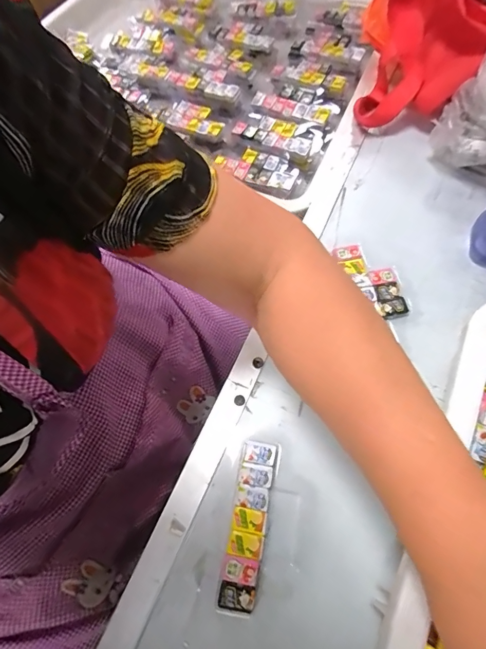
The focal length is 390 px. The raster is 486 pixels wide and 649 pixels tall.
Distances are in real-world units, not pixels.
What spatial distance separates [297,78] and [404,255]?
36.8 centimetres

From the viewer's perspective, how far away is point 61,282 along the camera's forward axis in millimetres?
223

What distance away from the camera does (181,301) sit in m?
0.437

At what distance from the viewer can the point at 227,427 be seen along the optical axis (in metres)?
0.341

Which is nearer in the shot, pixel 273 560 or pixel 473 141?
pixel 273 560

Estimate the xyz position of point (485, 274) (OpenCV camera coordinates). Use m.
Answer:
(0.247, -0.050, 0.401)

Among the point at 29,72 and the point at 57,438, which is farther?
the point at 57,438

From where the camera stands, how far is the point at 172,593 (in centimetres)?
28.6

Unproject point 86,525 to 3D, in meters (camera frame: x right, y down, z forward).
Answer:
(-0.138, 0.177, 0.347)

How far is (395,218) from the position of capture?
0.438 metres

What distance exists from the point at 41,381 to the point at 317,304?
0.569ft

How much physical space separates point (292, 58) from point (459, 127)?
0.342m

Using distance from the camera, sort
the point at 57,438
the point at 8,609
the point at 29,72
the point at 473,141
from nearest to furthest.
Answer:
the point at 29,72, the point at 57,438, the point at 8,609, the point at 473,141

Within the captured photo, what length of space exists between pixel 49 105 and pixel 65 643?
41.8 centimetres

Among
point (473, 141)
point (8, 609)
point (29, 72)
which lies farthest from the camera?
point (473, 141)

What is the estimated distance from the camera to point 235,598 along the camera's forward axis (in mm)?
279

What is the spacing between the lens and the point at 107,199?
0.201 meters

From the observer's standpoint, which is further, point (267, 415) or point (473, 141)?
point (473, 141)

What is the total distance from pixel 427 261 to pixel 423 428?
252 millimetres

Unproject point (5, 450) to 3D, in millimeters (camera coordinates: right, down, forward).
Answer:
(-137, 73, 227)

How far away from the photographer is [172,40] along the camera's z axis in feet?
2.311

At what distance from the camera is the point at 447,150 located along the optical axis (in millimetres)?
448

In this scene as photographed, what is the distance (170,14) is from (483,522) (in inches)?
34.08
